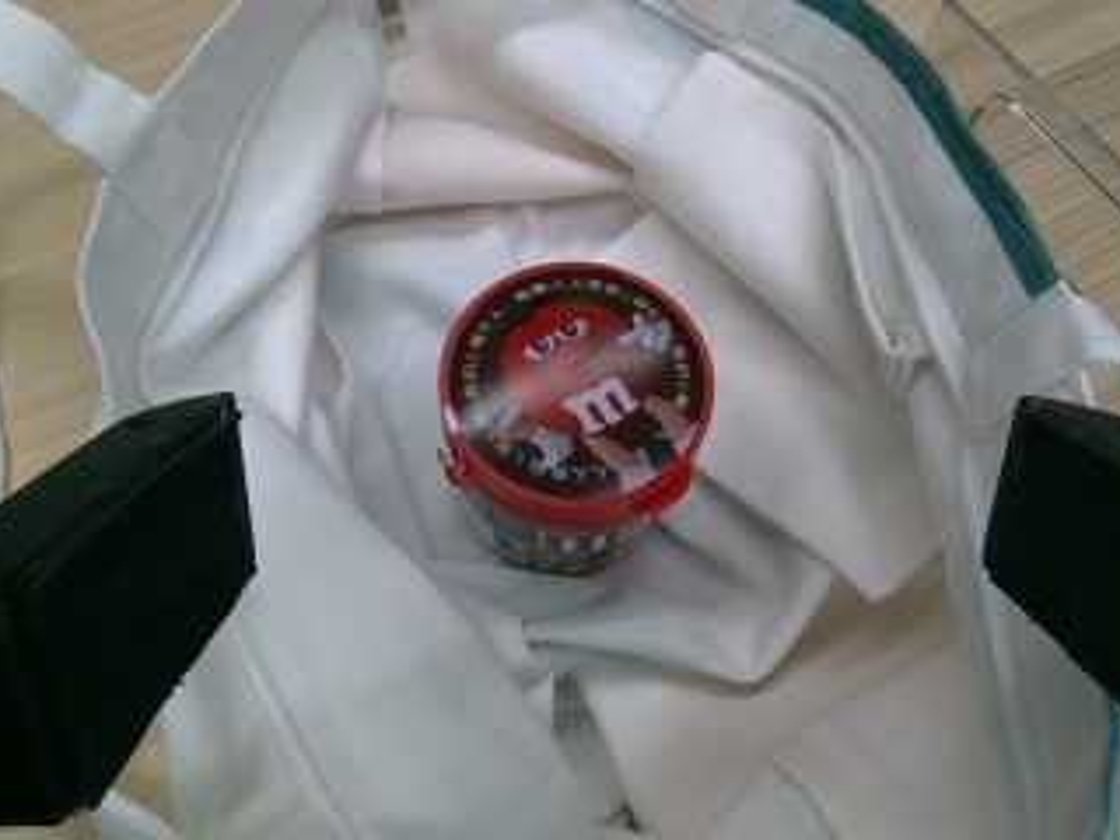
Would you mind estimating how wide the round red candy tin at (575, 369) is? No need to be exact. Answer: 6 cm
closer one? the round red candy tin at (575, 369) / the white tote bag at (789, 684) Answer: the round red candy tin
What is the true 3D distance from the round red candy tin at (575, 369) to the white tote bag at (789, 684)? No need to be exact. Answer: 11 cm
